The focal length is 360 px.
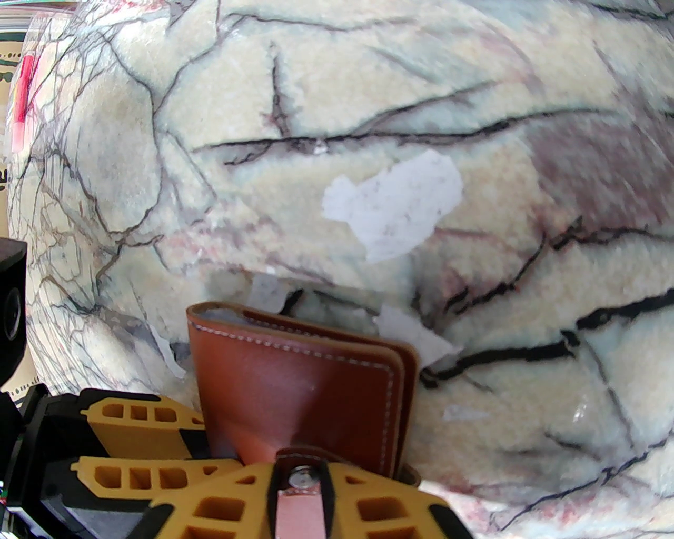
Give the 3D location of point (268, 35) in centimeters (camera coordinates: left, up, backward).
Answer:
(1.1, 7.3, -9.0)

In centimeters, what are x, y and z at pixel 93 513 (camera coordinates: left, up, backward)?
(6.5, -7.4, -7.2)

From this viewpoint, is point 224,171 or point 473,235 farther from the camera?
point 224,171

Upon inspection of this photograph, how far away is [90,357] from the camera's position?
225 millimetres

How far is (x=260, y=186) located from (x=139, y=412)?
10.9 cm

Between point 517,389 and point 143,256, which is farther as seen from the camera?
point 143,256

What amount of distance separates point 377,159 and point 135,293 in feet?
0.433

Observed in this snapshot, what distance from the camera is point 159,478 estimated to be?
96 mm

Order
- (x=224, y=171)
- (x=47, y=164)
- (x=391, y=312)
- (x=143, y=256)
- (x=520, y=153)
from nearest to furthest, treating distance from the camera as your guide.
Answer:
(x=520, y=153), (x=391, y=312), (x=224, y=171), (x=143, y=256), (x=47, y=164)

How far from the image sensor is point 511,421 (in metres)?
0.073

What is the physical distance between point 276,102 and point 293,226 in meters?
0.037

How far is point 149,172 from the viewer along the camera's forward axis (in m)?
0.134

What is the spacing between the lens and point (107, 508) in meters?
0.075

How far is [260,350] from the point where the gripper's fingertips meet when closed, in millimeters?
32

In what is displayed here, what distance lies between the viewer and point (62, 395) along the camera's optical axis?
0.393ft

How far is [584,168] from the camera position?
54 mm

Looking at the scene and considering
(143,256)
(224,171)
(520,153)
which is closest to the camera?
(520,153)

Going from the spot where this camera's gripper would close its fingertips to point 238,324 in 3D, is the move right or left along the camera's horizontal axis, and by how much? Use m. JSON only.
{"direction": "left", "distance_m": 0.021}

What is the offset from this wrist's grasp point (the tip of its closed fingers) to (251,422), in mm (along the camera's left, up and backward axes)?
(19, 2, -12)

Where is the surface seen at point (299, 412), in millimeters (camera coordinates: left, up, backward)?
(1, -38, -89)

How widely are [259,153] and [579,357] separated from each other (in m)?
0.104

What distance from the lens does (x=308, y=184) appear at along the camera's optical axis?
93mm

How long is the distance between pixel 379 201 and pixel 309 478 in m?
0.079

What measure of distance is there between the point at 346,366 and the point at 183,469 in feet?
0.246

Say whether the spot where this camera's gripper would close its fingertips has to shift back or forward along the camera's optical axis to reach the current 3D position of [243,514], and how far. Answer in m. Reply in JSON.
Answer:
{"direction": "back", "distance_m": 0.029}

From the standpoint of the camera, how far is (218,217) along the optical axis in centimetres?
11.5

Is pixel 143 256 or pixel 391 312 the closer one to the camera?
pixel 391 312
